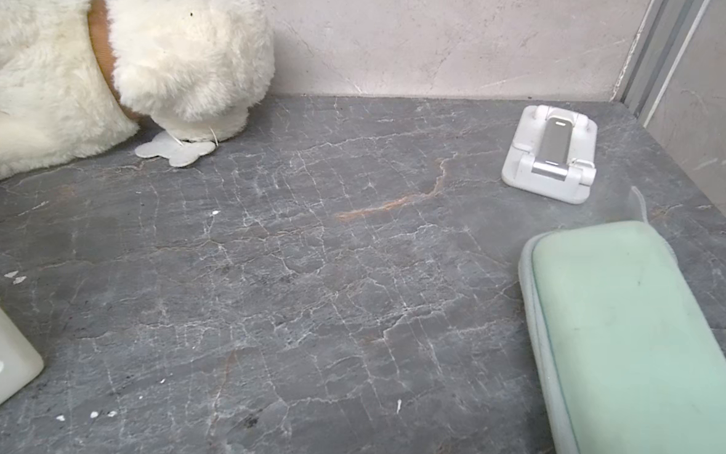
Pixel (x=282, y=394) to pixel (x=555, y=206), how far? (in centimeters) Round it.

22

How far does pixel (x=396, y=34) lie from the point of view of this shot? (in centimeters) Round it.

42

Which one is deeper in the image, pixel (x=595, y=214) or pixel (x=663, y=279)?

pixel (x=595, y=214)

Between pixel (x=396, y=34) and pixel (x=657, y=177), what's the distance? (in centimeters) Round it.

27

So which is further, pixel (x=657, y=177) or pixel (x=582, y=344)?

pixel (x=657, y=177)

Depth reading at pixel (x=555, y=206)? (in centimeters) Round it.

29

